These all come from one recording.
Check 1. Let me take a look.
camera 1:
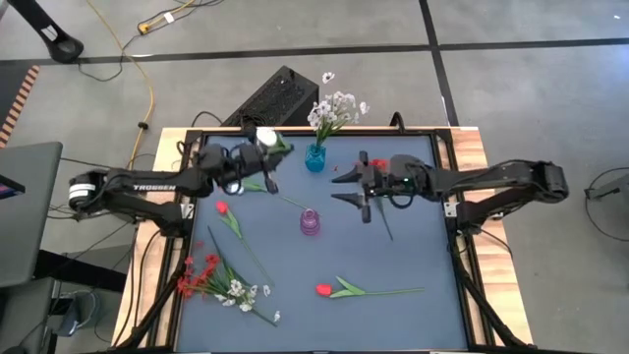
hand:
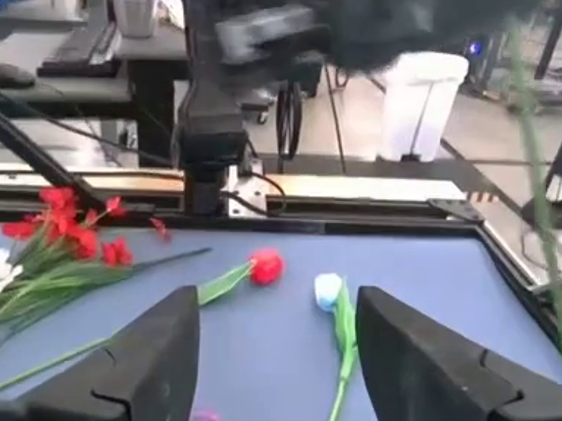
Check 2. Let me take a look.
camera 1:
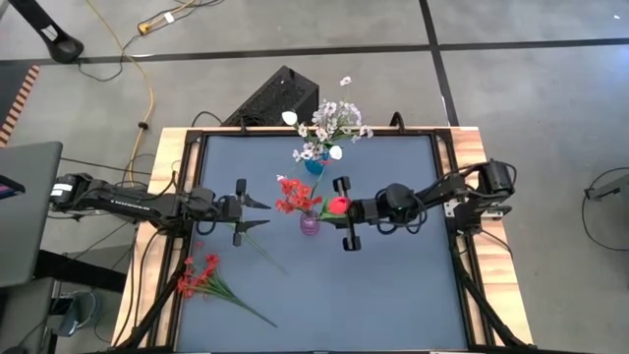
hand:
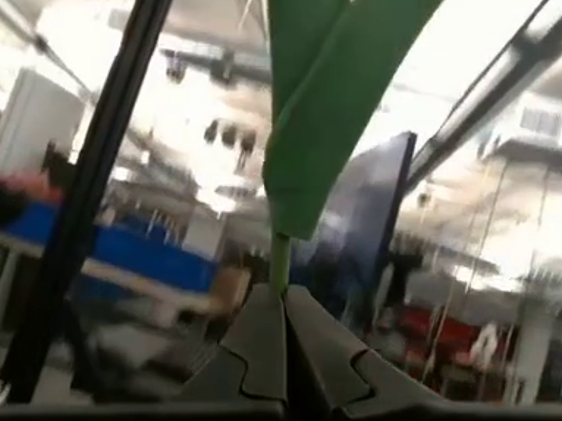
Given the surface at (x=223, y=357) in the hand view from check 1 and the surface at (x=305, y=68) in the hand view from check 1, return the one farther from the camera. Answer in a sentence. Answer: I think the surface at (x=223, y=357) in the hand view from check 1.
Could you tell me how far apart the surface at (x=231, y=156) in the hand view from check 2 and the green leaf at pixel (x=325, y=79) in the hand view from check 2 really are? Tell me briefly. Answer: Around 4.19m, point to point.
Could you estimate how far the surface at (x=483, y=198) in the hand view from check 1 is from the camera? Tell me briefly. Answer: Approximately 2.73m.
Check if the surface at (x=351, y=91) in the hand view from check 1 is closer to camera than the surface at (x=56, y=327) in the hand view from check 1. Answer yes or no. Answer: no
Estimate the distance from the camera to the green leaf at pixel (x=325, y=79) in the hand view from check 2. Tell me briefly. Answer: Estimated at 0.10m.
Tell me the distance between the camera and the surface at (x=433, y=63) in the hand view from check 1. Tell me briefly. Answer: Estimated at 2.89m.
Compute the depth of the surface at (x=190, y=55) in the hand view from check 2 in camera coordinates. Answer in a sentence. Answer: The depth is 3.60m.
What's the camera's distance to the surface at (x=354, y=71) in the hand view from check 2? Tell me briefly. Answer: Depth: 0.10m.
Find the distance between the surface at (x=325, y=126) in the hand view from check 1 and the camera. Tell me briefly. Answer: Depth: 3.25m.
